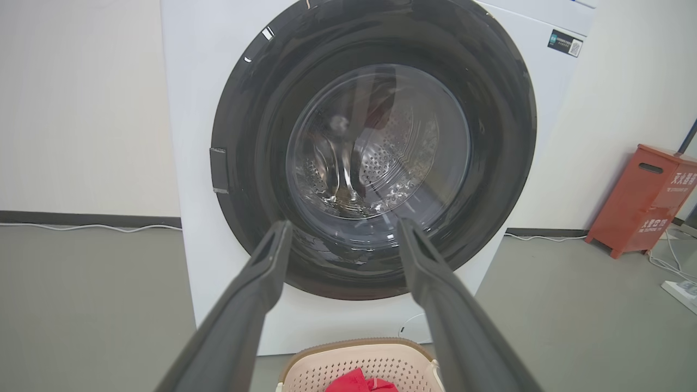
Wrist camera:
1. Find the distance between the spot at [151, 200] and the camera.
Depth: 36.0 in.
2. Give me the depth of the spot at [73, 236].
I'd say 32.2 in.
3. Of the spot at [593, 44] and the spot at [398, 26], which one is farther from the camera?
That would be the spot at [593, 44].
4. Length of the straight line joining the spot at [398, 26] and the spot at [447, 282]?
I'd say 13.1 in.
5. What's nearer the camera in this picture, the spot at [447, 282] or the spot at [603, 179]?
The spot at [447, 282], I think.
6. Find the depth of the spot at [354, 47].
It's 12.9 in away.
